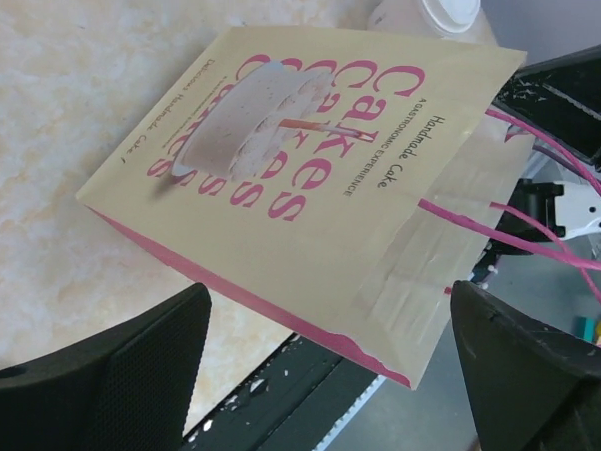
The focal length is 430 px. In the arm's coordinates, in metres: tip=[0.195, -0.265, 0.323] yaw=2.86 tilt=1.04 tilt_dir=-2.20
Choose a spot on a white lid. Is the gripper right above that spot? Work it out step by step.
White lid: at (454, 22)
Spot straight below the gripper: (257, 283)
Offset right in the image ≈ 0.256 m
Offset up in the image ≈ 0.266 m
Image right, in the arm's axes = (cos(yaw), sin(yaw)) = (cos(2.86), sin(2.86)) = (-0.961, 0.278)
Image up, in the arm's axes = (-sin(yaw), cos(yaw)) = (-0.278, -0.961)
Move = offset right · image right + offset up · image up = 0.256 · (-0.961, 0.278) + 0.266 · (-0.278, -0.961) = (-0.320, -0.184) m
New position = tip + move = (0.195, -0.265) + (-0.320, -0.184) = (-0.125, -0.449) m
Distance to move = √((-0.320)² + (-0.184)²) = 0.369 m
Lined up (within 0.02 m)? 0.369 ≥ 0.02, so no
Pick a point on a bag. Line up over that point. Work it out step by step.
Bag: at (265, 180)
Spot straight below the gripper: (257, 283)
Offset right in the image ≈ 0.018 m
Offset up in the image ≈ 0.058 m
Image right, in the arm's axes = (cos(yaw), sin(yaw)) = (cos(2.86), sin(2.86)) = (-0.961, 0.278)
Image up, in the arm's axes = (-sin(yaw), cos(yaw)) = (-0.278, -0.961)
Move = offset right · image right + offset up · image up = 0.018 · (-0.961, 0.278) + 0.058 · (-0.278, -0.961) = (-0.033, -0.051) m
New position = tip + move = (0.195, -0.265) + (-0.033, -0.051) = (0.162, -0.316) m
Distance to move = √((-0.033)² + (-0.051)²) = 0.061 m
Lined up before moving (within 0.02 m)? 0.061 ≥ 0.02, so no
